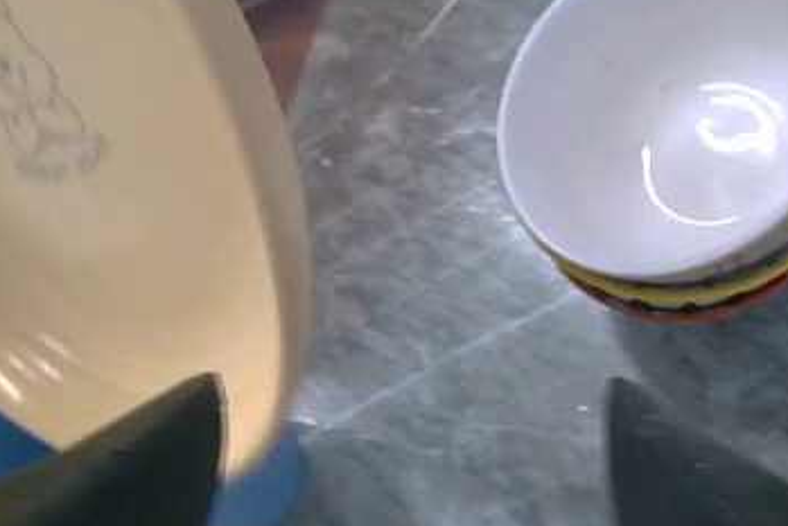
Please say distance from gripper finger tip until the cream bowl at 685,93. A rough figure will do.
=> ~9 inches
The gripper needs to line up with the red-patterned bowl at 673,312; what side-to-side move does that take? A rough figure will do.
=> right 3 inches
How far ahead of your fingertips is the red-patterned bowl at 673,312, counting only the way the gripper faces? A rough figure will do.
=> ~5 inches
